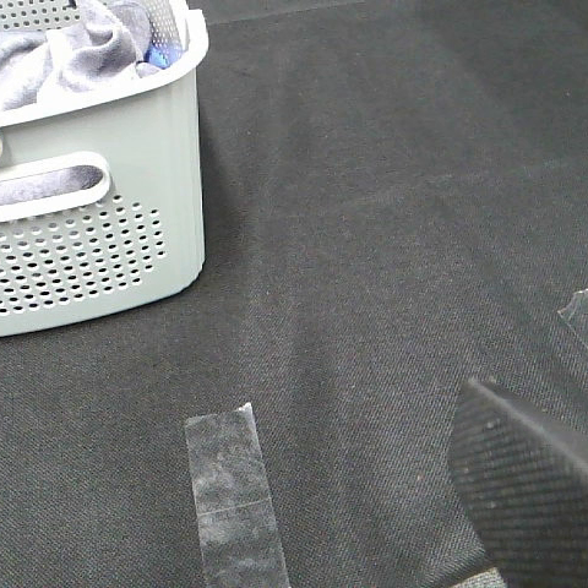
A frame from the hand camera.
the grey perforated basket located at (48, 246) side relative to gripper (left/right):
left
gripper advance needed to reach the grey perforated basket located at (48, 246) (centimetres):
26.2
